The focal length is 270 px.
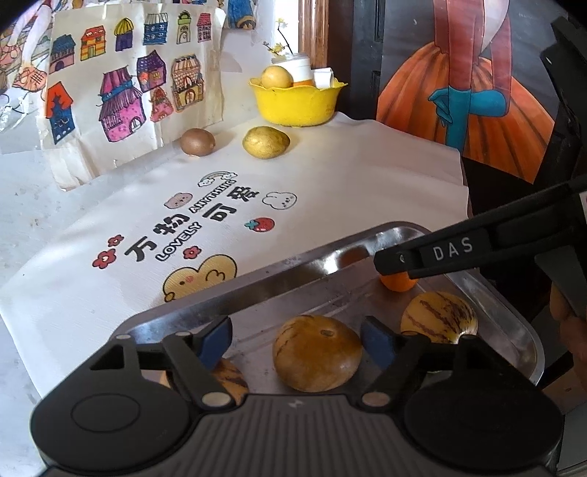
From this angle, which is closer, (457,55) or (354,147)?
(354,147)

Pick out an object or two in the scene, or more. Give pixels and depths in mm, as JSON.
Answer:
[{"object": "striped fruit", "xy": [229, 378], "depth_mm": 125}, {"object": "orange", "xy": [397, 284], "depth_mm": 208}]

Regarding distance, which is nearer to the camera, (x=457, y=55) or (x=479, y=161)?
(x=457, y=55)

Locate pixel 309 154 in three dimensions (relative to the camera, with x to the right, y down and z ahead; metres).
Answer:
(0.022, -0.167, 0.434)

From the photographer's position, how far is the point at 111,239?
10.62 inches

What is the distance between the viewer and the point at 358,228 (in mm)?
290

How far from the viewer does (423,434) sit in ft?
0.147

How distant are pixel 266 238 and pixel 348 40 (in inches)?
28.96

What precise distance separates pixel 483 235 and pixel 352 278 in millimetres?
129

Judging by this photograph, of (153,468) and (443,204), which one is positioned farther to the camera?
(443,204)

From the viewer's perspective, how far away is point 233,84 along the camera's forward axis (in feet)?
1.657

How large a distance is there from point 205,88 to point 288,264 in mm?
429

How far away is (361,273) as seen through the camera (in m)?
0.229

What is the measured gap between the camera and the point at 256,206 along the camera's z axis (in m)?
0.318

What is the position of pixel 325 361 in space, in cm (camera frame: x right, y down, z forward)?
(1.4, 5.1, 12.2)

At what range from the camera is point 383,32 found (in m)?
0.585

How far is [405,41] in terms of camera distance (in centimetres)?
57.6

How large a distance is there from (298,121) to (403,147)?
223mm
